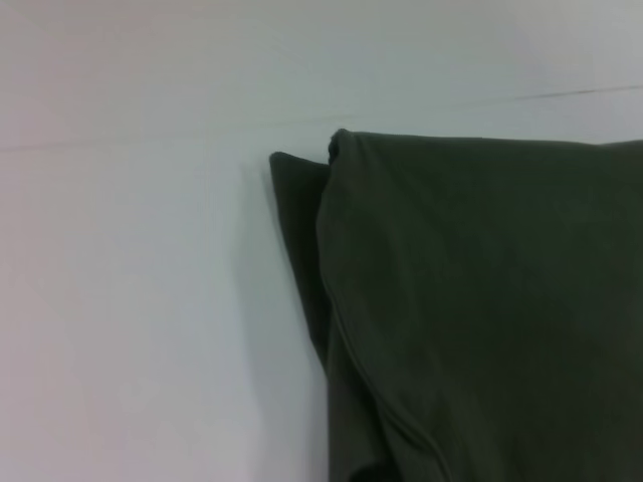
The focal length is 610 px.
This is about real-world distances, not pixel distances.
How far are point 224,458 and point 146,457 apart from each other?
0.027 m

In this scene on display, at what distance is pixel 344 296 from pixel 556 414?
9.6 centimetres

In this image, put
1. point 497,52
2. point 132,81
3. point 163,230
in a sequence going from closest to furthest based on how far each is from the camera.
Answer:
point 163,230, point 132,81, point 497,52

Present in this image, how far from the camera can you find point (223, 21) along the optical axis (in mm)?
398

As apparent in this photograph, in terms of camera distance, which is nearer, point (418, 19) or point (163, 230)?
point (163, 230)

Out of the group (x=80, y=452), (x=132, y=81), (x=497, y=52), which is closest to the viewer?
(x=80, y=452)

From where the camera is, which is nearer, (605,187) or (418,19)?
(605,187)

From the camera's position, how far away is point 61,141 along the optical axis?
305 millimetres

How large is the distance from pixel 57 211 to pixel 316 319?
127 millimetres

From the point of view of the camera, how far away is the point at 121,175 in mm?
296

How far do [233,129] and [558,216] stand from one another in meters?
0.177

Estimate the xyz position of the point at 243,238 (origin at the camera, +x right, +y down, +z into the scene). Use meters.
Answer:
(-0.033, -0.003, 0.283)

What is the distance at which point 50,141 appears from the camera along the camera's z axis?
0.304 meters

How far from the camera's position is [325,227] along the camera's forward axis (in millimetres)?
285

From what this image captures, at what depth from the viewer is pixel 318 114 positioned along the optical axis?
0.351 metres

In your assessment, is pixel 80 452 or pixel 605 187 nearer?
pixel 80 452

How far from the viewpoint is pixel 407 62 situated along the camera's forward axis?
402mm

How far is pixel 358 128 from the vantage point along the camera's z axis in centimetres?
34.8

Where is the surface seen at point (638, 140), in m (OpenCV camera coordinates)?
(0.201, -0.065, 0.385)

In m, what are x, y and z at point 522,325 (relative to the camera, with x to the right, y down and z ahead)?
(0.091, 0.036, 0.271)

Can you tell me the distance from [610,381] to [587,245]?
7.6 cm

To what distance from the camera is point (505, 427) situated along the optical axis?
23.9cm

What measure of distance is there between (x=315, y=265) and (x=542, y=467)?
0.396ft
